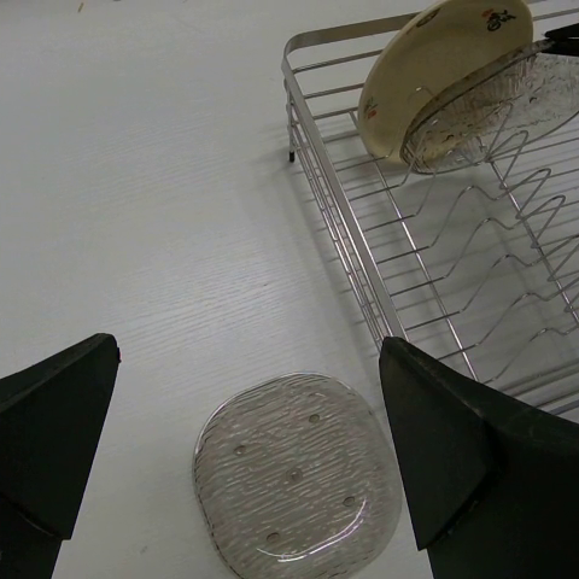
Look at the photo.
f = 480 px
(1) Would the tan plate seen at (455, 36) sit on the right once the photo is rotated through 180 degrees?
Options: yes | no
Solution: no
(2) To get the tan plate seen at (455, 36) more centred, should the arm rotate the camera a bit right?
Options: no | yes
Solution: yes
